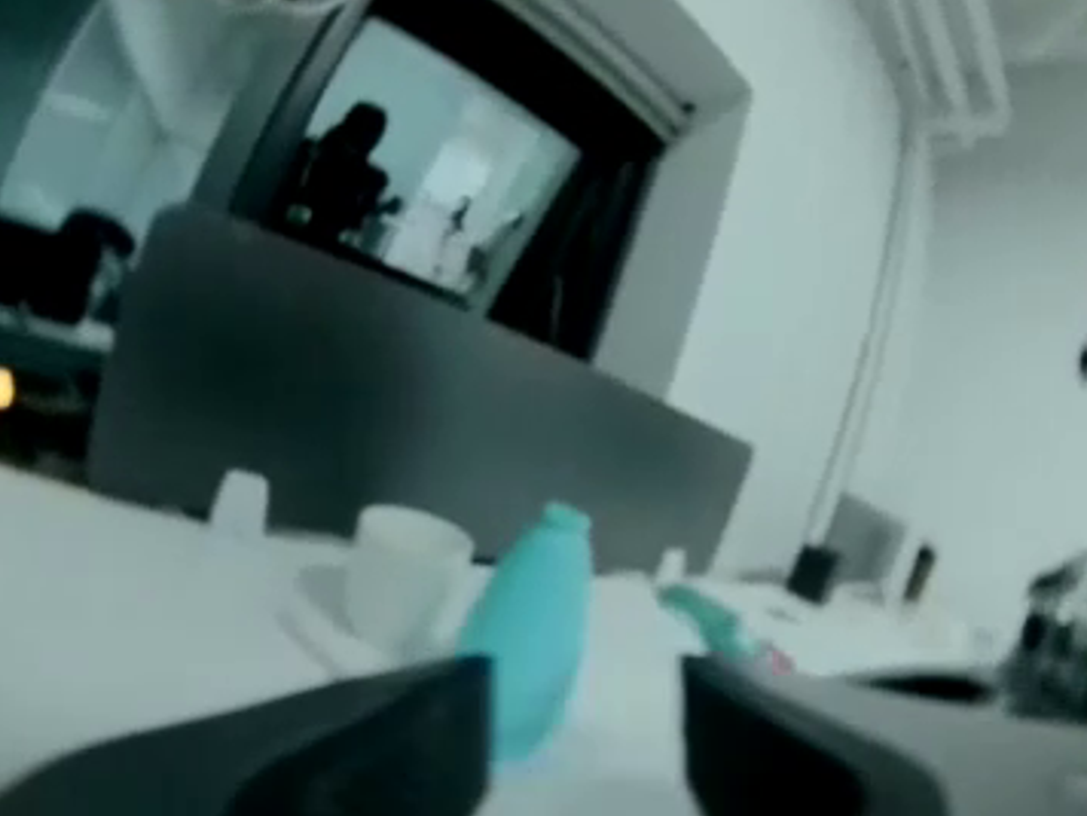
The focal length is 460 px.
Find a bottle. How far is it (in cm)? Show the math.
Location: (532, 612)
Edge pixels: (473, 610), (581, 653)
Apparent size = √((581 − 473)² + (653 − 610)²) = 116 px
Actual size ≈ 6.2 cm
Depth = focal length × actual size / apparent size = 460 × 6.2 / 116 = 24.6 cm
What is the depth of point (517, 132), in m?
1.11
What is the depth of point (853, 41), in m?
1.19
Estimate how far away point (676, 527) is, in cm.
65.5
